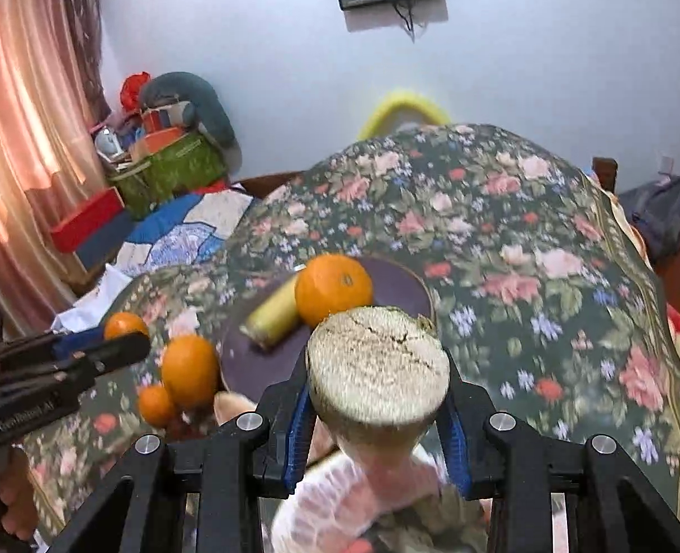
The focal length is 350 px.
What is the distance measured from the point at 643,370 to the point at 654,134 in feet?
5.02

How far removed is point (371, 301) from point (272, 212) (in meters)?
0.42

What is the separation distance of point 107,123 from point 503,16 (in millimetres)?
2050

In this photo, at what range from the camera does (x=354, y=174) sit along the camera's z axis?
0.62 meters

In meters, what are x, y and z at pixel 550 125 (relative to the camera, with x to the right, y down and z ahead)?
(0.868, -0.637, 1.153)

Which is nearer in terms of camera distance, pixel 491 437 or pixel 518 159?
pixel 491 437

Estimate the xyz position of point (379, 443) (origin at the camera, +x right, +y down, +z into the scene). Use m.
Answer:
(0.010, 0.046, 0.088)

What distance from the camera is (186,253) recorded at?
3.008ft

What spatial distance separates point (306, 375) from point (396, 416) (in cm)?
3.0

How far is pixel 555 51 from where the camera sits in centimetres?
94.2

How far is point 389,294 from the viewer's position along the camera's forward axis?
314 mm

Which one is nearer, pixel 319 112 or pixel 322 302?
pixel 322 302

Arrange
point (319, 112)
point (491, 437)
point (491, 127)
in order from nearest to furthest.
point (491, 437)
point (491, 127)
point (319, 112)

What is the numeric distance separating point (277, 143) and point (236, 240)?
3.865ft

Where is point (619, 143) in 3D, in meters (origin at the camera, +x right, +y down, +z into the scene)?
(1.203, -0.589, 1.057)

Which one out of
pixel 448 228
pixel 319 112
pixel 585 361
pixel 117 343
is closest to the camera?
pixel 117 343

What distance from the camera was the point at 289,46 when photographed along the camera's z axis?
50.44 inches

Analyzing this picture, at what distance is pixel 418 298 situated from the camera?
29.2cm

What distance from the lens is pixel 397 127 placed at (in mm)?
1384

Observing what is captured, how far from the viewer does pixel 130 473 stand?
0.06 m

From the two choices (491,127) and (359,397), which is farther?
(491,127)

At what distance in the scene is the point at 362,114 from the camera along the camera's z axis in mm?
1413

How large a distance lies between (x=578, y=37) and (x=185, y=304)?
153.2 centimetres
